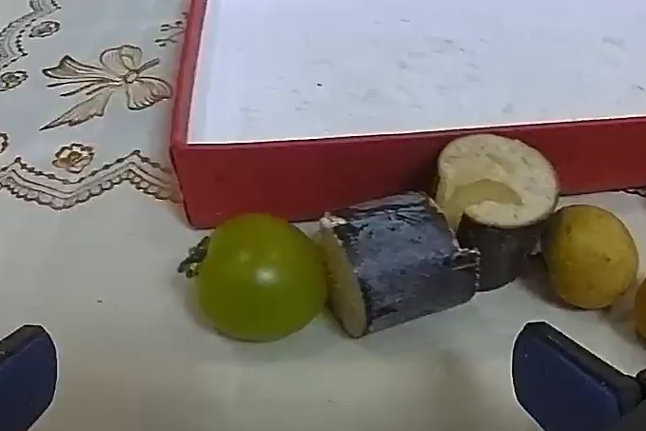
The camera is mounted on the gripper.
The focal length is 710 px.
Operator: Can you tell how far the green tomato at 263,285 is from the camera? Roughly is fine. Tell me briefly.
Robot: Looks like 7 inches.
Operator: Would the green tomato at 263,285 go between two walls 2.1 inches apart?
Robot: yep
